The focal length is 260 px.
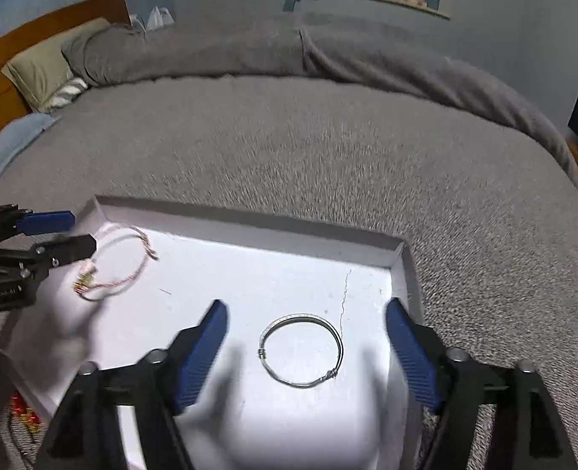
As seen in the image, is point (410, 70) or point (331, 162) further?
point (410, 70)

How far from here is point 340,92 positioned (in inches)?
17.88

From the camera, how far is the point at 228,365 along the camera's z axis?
0.14m

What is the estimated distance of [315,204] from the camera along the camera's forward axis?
240 mm

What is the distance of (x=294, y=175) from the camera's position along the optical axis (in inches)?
10.61

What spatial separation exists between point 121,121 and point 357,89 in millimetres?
500

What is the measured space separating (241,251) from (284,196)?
0.08 m

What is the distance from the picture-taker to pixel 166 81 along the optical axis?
583 millimetres

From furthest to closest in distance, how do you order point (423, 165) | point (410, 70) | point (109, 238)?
point (410, 70)
point (423, 165)
point (109, 238)

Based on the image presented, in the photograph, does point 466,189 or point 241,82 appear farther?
point 241,82

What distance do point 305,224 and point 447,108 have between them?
1.644 feet

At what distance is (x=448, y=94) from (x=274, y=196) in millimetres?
497

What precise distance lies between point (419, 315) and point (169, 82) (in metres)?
0.77

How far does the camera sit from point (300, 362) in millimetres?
142

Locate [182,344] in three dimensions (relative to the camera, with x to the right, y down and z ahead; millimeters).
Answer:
(-38, 38, 80)

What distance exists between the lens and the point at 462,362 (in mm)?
63

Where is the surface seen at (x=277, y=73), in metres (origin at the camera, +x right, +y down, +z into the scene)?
(-0.033, -0.383, 0.533)

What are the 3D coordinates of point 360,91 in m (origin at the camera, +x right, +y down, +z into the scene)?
(0.143, -0.295, 0.464)

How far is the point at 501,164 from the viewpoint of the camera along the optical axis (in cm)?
30.1

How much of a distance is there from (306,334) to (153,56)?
2.946ft

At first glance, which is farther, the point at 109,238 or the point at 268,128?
the point at 268,128

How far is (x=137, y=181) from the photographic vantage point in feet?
0.92

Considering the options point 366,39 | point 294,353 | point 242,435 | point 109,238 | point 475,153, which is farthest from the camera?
point 366,39
